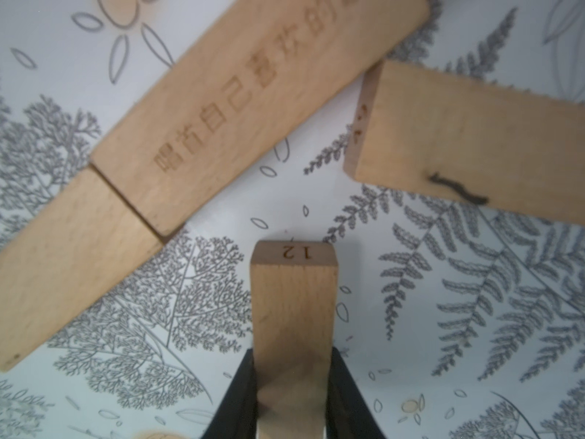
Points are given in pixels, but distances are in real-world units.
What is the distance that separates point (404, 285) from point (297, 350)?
0.143ft

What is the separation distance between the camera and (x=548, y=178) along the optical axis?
6.1 centimetres

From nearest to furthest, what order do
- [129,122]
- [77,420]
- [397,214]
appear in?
[129,122] → [397,214] → [77,420]

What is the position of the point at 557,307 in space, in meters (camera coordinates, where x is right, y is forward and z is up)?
(0.099, 0.094, -0.031)

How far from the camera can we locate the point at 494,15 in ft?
0.202

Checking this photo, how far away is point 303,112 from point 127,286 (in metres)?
0.081

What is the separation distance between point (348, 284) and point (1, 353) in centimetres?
11.4

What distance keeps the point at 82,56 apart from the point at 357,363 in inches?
5.08

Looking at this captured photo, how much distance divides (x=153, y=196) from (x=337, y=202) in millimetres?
51

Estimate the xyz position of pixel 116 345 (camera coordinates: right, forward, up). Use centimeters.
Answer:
(-6.9, 9.4, -4.6)

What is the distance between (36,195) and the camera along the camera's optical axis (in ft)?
0.242

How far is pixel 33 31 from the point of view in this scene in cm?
6.0

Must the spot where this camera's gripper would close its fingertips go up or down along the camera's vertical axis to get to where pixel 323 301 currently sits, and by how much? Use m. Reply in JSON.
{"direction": "up", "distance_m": 0.029}

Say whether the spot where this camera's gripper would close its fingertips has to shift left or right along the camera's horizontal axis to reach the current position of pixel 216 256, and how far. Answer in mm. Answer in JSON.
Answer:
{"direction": "left", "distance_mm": 24}

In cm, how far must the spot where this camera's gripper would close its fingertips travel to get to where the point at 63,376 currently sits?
9.4

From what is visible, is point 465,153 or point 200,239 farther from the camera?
point 200,239

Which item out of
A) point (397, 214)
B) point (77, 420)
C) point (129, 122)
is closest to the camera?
point (129, 122)

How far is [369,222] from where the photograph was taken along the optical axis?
8.0 centimetres

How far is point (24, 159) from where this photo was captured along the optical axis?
0.070m

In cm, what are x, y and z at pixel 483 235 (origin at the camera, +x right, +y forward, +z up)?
(6.3, 8.2, -0.5)

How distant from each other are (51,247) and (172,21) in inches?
2.48

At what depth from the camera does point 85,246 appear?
2.51 inches

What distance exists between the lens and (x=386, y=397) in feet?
0.353

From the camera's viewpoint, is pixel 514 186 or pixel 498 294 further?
pixel 498 294

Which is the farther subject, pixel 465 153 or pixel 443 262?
pixel 443 262

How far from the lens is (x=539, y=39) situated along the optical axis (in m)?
0.064

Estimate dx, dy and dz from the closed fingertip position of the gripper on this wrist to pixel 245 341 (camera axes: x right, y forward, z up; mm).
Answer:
(-17, 0, 7)
